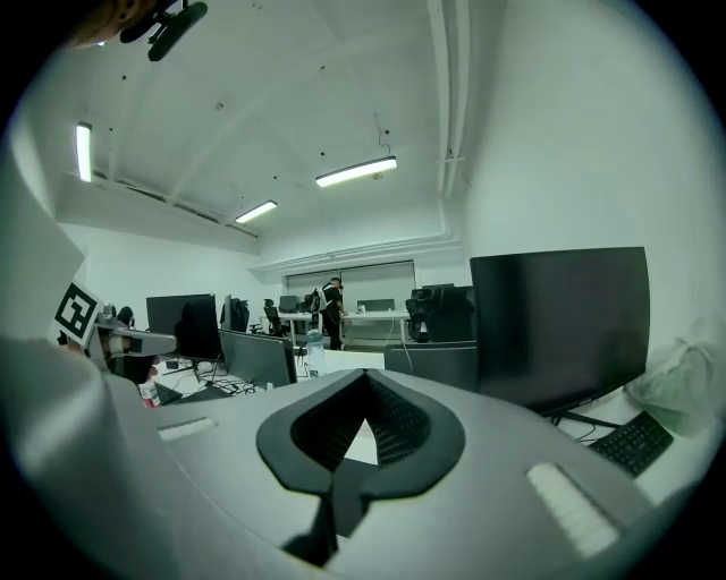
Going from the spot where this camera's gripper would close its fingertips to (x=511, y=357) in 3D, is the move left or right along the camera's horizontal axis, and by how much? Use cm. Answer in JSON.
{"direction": "right", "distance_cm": 28.5}

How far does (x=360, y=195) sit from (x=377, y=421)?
3.871 metres

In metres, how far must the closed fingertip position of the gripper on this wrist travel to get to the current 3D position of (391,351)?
0.366

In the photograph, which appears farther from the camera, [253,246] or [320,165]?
[253,246]

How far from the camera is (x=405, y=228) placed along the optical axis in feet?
10.416

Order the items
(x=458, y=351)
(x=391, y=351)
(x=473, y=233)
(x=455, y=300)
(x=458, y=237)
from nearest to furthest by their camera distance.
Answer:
(x=458, y=351) → (x=391, y=351) → (x=455, y=300) → (x=473, y=233) → (x=458, y=237)

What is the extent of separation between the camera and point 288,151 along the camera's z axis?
7.213 ft

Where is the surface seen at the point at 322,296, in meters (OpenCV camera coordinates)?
(-0.751, 0.216, 2.970)

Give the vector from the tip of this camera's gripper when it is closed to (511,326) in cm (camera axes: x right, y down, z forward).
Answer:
(28.0, 2.7, 14.6)

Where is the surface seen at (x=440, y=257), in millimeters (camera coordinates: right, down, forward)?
(1585, -553, 3333)

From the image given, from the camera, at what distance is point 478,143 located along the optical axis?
154.5 cm

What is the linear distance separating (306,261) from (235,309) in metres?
2.330

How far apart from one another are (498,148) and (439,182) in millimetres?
1390

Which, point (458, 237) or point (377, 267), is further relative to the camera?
point (377, 267)

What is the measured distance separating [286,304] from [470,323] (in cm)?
436.0

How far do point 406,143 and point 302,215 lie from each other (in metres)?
3.025

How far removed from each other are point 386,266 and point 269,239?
3.499 metres

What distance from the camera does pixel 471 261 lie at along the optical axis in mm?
290

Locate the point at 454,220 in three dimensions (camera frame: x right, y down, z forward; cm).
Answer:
(174.0, -124.2, 295.0)

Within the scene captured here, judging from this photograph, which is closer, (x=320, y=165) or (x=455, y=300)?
(x=455, y=300)

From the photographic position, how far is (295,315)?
3851 millimetres

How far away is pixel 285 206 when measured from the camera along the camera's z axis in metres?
3.659

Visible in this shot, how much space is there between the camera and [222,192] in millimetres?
2776

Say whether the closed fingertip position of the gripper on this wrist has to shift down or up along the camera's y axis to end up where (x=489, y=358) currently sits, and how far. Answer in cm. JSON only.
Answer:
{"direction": "down", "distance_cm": 8.8}

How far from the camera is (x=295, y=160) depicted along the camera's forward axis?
2.405m

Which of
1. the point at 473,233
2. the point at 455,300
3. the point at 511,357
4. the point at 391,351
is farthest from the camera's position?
the point at 473,233

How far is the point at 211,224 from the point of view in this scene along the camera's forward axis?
3270 millimetres
